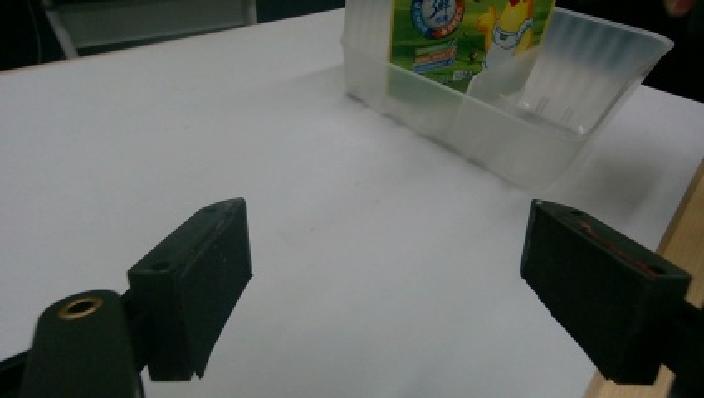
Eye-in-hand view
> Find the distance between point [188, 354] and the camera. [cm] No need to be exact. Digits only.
7
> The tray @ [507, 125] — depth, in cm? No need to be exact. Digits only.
25
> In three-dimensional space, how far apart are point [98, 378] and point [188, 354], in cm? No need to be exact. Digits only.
2
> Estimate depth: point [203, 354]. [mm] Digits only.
71
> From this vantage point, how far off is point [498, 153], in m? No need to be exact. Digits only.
0.27
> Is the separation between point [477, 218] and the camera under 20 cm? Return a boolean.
false
